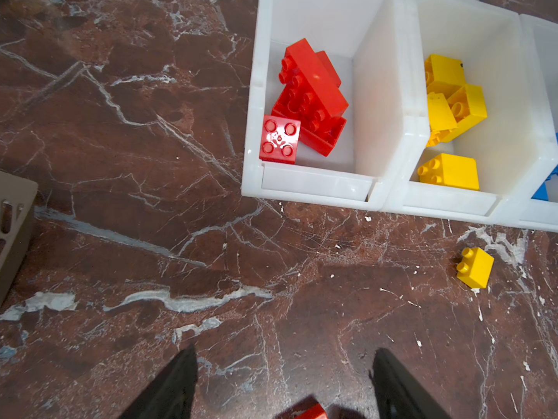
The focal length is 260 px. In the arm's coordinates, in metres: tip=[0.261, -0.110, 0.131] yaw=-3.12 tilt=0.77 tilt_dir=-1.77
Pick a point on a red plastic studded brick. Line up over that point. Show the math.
Red plastic studded brick: at (279, 144)
Where the gripper would land: (250, 326)
Offset right in the image ≈ 0.016 m
Offset up in the image ≈ 0.135 m
Image right, in the arm's axes = (cos(yaw), sin(yaw)) = (cos(-3.12), sin(-3.12)) = (-1.000, -0.022)
Image up, in the arm's axes = (-sin(yaw), cos(yaw)) = (0.022, -1.000)
Move = offset right × image right + offset up × image up = 0.016 × (-1.000, -0.022) + 0.135 × (0.022, -1.000) = (-0.013, -0.135) m
New position = tip + move = (0.261, -0.110) + (-0.013, -0.135) = (0.248, -0.245) m
Distance to move = √((-0.013)² + (-0.135)²) = 0.136 m
Lined up before moving (within 0.02 m)? 0.136 ≥ 0.02, so no
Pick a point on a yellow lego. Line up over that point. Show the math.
Yellow lego: at (475, 267)
Where the gripper would land: (250, 326)
Offset right in the image ≈ 0.210 m
Offset up in the image ≈ 0.045 m
Image right, in the arm's axes = (cos(yaw), sin(yaw)) = (cos(-3.12), sin(-3.12)) = (-1.000, -0.022)
Image up, in the arm's axes = (-sin(yaw), cos(yaw)) = (0.022, -1.000)
Move = offset right × image right + offset up × image up = 0.210 × (-1.000, -0.022) + 0.045 × (0.022, -1.000) = (-0.209, -0.050) m
New position = tip + move = (0.261, -0.110) + (-0.209, -0.050) = (0.052, -0.160) m
Distance to move = √((-0.209)² + (-0.050)²) = 0.215 m
Lined up before moving (within 0.02 m)? 0.215 ≥ 0.02, so no
